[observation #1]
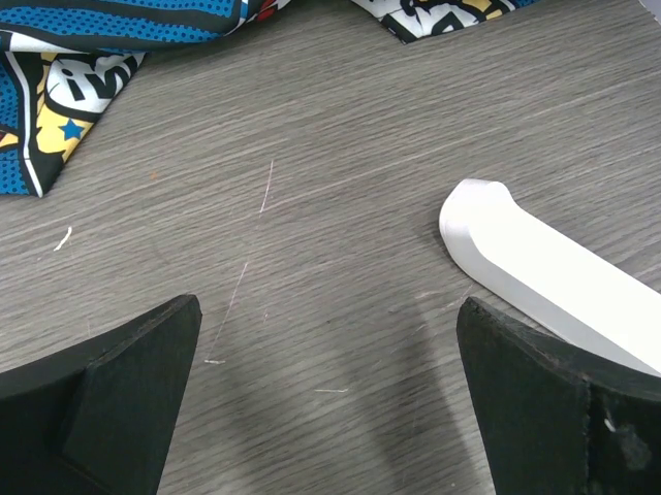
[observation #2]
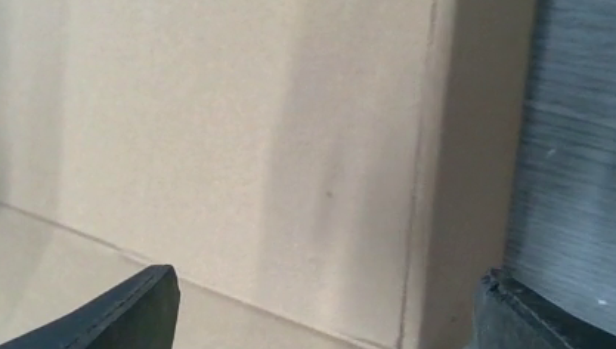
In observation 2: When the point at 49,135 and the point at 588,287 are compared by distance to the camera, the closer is the point at 588,287.
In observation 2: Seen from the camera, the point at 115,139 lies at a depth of 25.3 centimetres.
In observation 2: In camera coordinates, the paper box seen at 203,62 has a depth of 21.8 centimetres.
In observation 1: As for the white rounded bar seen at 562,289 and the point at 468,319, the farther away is the white rounded bar seen at 562,289.
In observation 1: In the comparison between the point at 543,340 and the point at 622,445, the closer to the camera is the point at 622,445.
